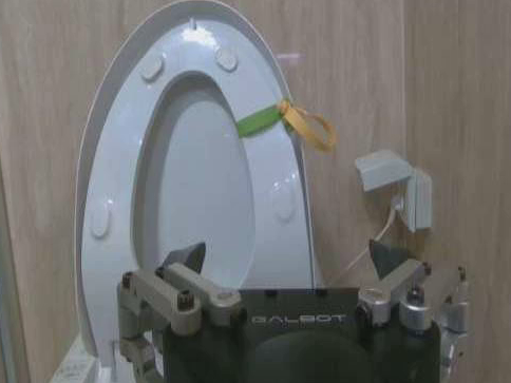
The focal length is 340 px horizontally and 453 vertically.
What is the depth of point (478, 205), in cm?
59.5
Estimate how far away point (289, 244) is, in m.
0.538
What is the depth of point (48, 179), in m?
0.909
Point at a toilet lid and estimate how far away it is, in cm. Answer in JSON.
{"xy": [170, 179], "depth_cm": 62.1}
